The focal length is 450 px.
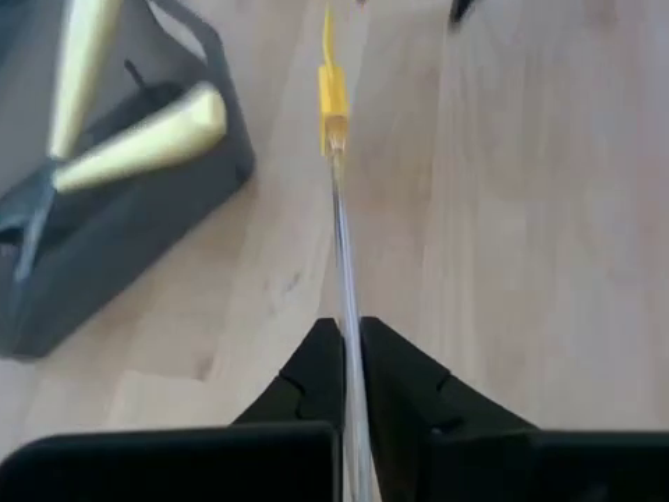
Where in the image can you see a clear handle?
(343,265)

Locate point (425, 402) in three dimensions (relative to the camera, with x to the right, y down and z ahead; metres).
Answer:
(0.013, 0.022, 0.066)

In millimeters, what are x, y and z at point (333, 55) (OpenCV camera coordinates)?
(-1, -125, 290)

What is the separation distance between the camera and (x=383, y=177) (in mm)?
244

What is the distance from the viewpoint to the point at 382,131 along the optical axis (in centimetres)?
25.7

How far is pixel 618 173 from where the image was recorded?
22.4cm

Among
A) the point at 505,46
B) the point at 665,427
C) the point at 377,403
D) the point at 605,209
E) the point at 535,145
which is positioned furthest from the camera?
the point at 505,46

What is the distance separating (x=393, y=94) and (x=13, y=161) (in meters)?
0.25

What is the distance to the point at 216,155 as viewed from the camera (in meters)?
0.22

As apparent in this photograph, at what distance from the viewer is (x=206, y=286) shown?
0.23 meters

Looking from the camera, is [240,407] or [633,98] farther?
[633,98]

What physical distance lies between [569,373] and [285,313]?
0.12 m

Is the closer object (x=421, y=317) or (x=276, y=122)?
(x=421, y=317)

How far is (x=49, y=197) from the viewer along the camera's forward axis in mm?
223

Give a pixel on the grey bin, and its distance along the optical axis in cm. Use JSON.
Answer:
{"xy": [66, 222], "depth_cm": 22.9}

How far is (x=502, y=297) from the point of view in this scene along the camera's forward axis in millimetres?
206

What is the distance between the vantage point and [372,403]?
85 mm

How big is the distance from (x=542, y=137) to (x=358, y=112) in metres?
0.10
